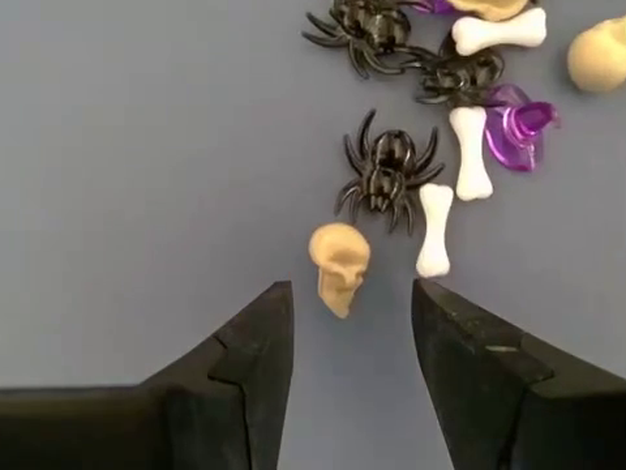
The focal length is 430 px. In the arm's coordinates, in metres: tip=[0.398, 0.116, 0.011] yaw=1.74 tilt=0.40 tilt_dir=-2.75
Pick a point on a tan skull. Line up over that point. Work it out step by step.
Tan skull: pixel (338, 265)
Going straight down, the gripper lands at: (351, 308)
Offset right in the image ≈ -0.003 m
Offset up in the image ≈ 0.011 m
Image right, in the arm's axes = (cos(yaw), sin(yaw)) = (cos(1.74), sin(1.74)) = (-0.168, 0.986)
Image up, in the arm's axes = (-sin(yaw), cos(yaw)) = (-0.986, -0.168)
Move = offset right × image right + offset up × image up = -0.003 × (-0.168, 0.986) + 0.011 × (-0.986, -0.168) = (-0.010, -0.005) m
Goal = tip + move = (0.398, 0.116) + (-0.010, -0.005) = (0.388, 0.111) m
Distance to move = √((-0.010)² + (-0.005)²) = 0.011 m
Lined up already (within 0.02 m)? 0.011 < 0.02, so yes
